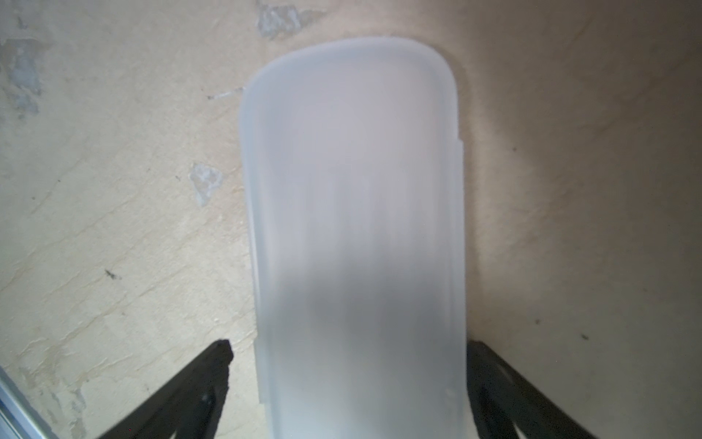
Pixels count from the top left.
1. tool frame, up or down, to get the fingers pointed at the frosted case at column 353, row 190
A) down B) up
B
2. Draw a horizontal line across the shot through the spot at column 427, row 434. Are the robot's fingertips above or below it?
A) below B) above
B
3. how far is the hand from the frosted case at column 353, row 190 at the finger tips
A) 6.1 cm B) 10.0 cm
A
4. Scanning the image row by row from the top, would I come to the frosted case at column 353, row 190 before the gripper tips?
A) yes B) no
A
